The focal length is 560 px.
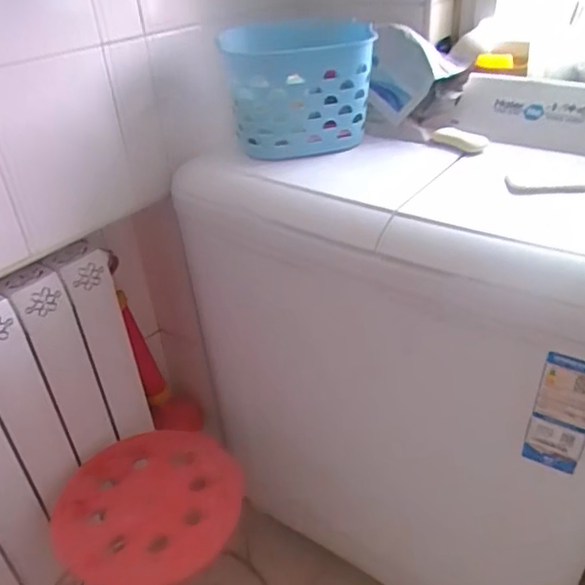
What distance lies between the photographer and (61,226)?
117.7 centimetres

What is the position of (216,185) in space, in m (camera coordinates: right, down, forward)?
(-0.121, -0.171, 0.890)

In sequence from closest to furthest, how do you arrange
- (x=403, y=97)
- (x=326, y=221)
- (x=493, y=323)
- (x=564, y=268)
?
1. (x=564, y=268)
2. (x=493, y=323)
3. (x=326, y=221)
4. (x=403, y=97)

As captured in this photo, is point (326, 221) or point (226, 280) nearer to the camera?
point (326, 221)

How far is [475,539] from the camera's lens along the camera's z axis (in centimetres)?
103.9

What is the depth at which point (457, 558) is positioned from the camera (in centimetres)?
107.3

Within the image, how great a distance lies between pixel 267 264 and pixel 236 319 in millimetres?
216

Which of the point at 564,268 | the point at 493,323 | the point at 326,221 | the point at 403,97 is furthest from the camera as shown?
the point at 403,97

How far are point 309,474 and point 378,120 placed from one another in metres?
0.74

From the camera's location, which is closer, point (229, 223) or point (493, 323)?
point (493, 323)

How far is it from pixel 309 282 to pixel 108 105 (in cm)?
43.5

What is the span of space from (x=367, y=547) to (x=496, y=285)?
0.75 metres

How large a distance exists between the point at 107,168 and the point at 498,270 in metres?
0.72

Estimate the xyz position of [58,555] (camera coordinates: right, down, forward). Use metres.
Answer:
(-0.332, 0.374, 0.795)

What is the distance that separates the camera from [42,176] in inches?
44.48

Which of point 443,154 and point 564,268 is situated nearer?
point 564,268

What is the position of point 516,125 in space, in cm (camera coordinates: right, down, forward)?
(37.6, -28.0, 93.8)

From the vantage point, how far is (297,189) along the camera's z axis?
82.5 centimetres

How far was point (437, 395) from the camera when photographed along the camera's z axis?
911mm

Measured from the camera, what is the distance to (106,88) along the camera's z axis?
2.875 ft

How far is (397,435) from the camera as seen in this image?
3.389 ft

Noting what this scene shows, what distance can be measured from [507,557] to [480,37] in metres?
0.99

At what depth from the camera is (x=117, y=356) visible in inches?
41.94
